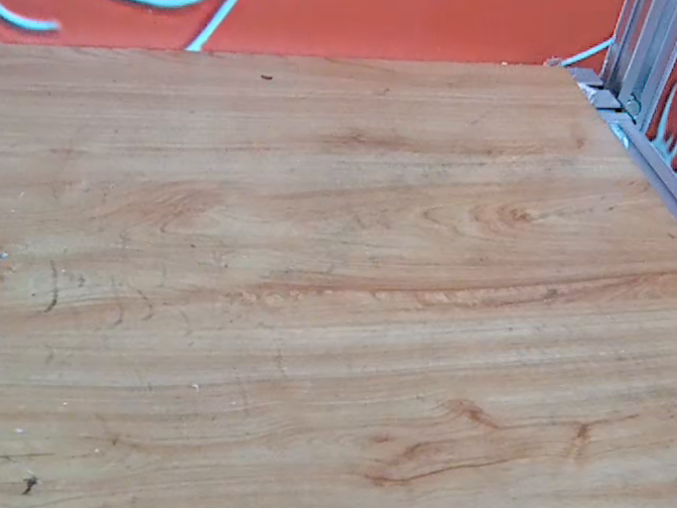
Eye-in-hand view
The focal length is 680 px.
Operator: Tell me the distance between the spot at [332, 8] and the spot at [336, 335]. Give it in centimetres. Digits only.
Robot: 26.3
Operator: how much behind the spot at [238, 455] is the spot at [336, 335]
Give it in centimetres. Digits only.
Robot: 4.4
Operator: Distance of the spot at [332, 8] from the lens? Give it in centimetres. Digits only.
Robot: 45.9
